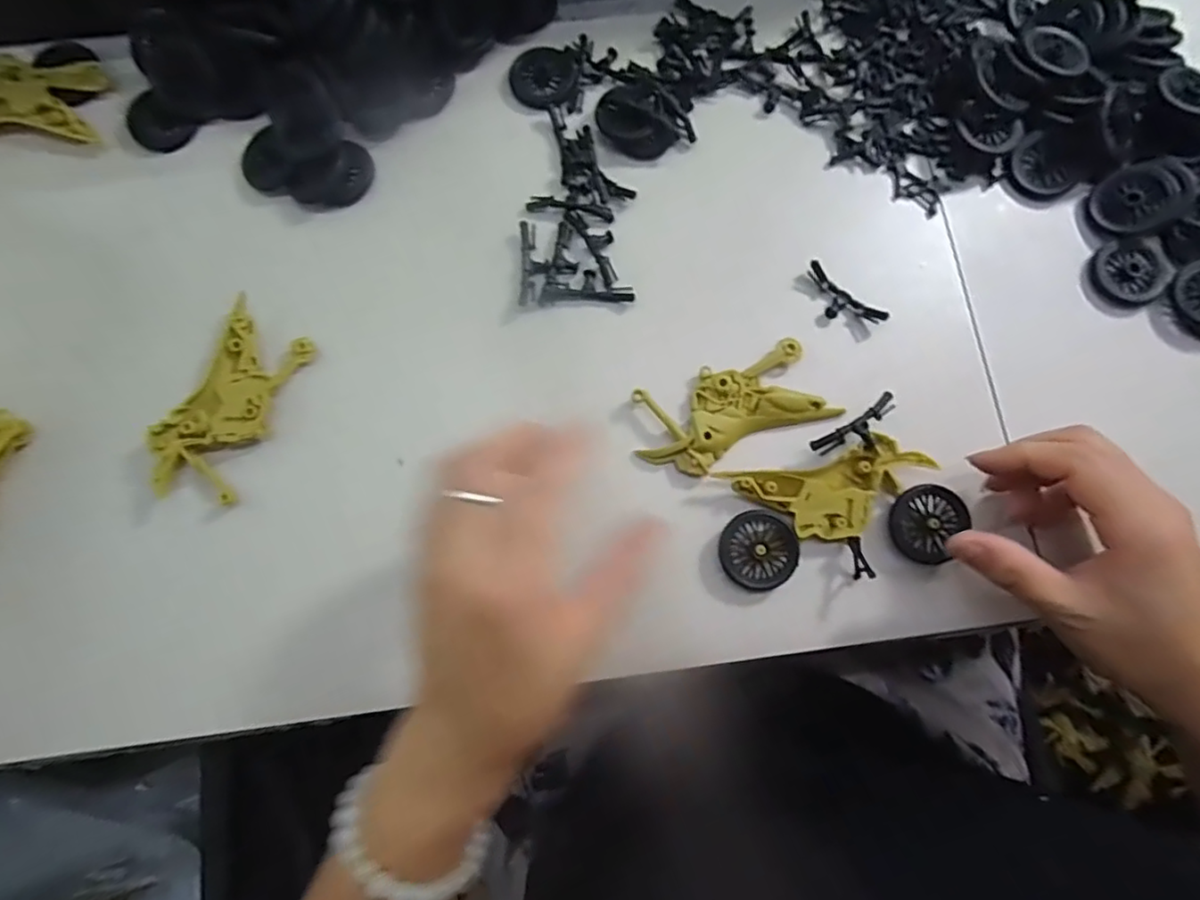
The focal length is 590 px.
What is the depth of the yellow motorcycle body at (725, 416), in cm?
30.4
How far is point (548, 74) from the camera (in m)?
0.341
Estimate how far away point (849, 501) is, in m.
0.283
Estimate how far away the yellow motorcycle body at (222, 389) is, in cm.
30.0
